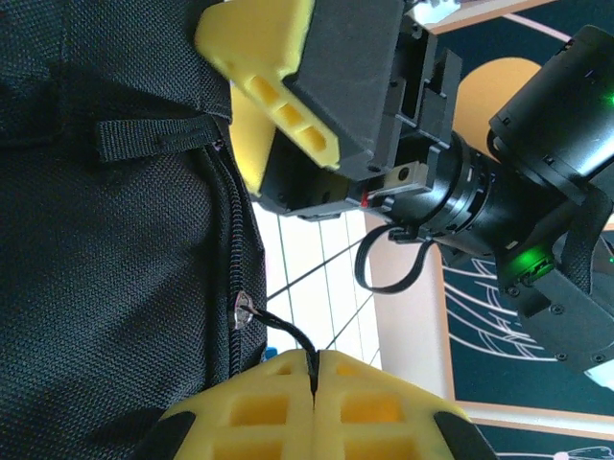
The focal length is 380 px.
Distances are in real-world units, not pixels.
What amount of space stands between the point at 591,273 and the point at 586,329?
2.9cm

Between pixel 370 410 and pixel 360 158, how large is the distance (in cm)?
8.1

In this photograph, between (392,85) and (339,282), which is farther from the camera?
(339,282)

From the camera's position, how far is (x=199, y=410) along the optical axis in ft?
0.214

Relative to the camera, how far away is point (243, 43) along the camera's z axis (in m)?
0.116

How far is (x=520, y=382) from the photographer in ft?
2.172

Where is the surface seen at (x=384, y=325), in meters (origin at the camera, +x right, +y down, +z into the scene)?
(0.155, 0.183, 0.744)

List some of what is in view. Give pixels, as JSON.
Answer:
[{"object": "thin black cord", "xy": [298, 334]}, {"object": "zipper track", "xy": [236, 241]}, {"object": "metal zipper slider", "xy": [242, 309]}]

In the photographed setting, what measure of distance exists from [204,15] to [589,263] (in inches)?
8.06

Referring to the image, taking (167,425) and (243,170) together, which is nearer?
(167,425)

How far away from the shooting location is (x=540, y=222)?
209 mm

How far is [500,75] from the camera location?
60.0cm

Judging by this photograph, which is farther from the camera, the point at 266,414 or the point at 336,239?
the point at 336,239

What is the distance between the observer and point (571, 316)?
0.191m

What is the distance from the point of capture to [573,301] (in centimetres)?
18.8

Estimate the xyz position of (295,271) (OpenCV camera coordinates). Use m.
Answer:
(-0.010, 0.042, 0.404)

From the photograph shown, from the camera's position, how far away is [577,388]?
24.60 inches

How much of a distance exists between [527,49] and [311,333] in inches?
21.33
